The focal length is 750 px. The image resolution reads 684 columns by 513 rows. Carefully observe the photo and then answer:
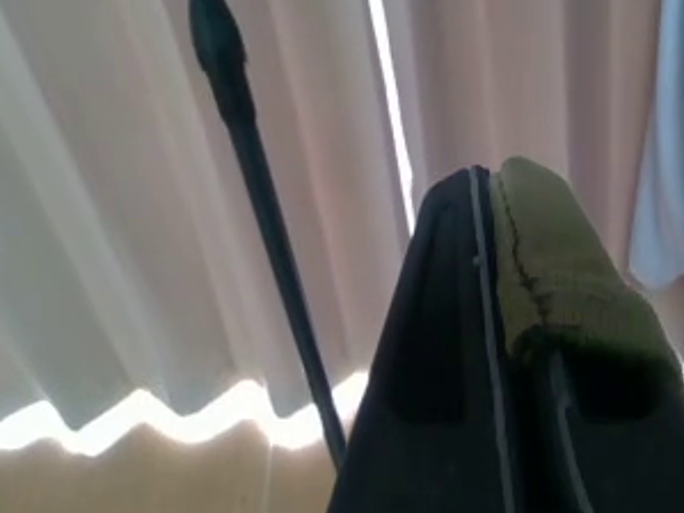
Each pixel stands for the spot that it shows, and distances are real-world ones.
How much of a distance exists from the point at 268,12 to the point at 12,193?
41.6 cm

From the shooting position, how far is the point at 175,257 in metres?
1.034

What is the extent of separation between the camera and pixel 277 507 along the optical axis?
1.175 metres

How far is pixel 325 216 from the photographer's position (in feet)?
3.198

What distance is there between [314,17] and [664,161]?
42.1 centimetres

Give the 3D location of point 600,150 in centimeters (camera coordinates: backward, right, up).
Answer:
(-88.1, 31.6, 13.0)

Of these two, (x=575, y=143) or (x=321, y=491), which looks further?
(x=321, y=491)

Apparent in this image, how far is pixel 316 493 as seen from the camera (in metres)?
1.180

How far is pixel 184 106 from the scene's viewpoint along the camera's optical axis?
0.862 meters

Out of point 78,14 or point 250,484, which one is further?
point 250,484

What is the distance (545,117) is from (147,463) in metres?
0.850

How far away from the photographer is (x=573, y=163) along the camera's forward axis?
89.8 centimetres

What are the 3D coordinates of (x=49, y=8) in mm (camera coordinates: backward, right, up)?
(-797, -296, 255)

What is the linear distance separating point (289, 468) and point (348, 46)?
0.701 meters

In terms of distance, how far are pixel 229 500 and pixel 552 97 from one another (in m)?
0.781

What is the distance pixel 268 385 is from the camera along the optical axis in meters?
1.184

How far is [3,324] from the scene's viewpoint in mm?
1138

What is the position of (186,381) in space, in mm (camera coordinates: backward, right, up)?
(-1216, -238, -193)

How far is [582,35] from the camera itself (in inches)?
30.76

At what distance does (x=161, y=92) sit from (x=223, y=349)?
446 millimetres
